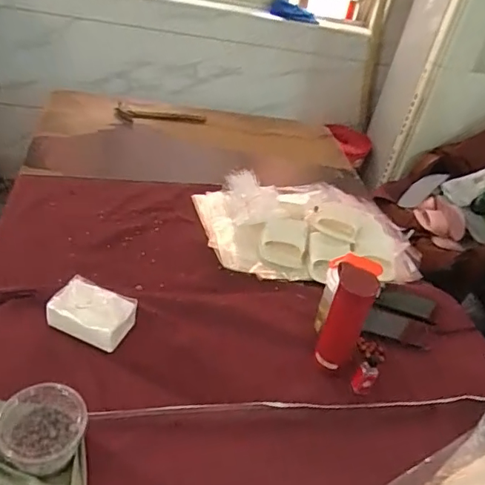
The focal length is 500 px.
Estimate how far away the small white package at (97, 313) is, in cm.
90.2
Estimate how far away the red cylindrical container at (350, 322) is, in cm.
90.5
